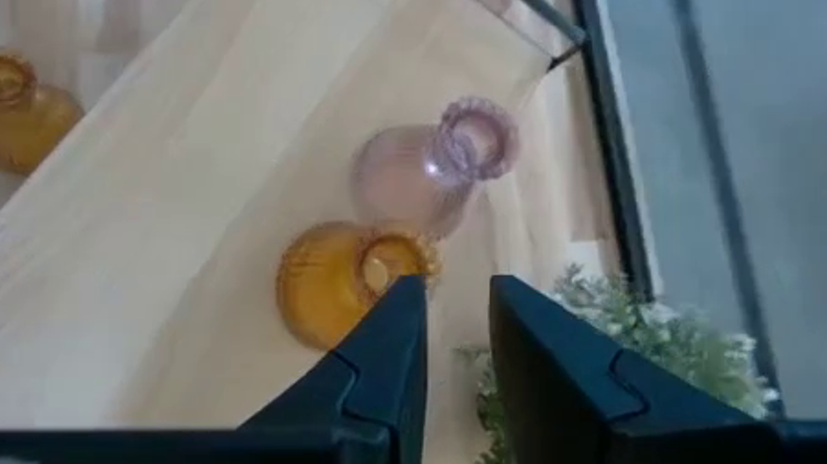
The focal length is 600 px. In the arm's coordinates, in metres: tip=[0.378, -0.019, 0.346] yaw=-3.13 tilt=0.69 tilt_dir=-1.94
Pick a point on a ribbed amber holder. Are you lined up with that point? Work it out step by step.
Ribbed amber holder: pixel (319, 294)
Spot straight below the gripper: (312, 354)
Error right in the image ~ -0.001 m
Error up in the image ~ 0.028 m
Image right, in the arm's axes = (cos(yaw), sin(yaw)) = (cos(-3.13), sin(-3.13)) = (-1.000, -0.012)
Image up, in the arm's axes = (-sin(yaw), cos(yaw)) = (0.012, -1.000)
Move = error right * image right + error up * image up = -0.001 * (-1.000, -0.012) + 0.028 * (0.012, -1.000) = (0.001, -0.028) m
Goal = tip + move = (0.378, -0.019) + (0.001, -0.028) = (0.379, -0.047) m
Length of the move = sqrt(0.001**2 + (-0.028)**2) = 0.028 m
Lined up (within 0.02 m)? 0.028 >= 0.02, so no
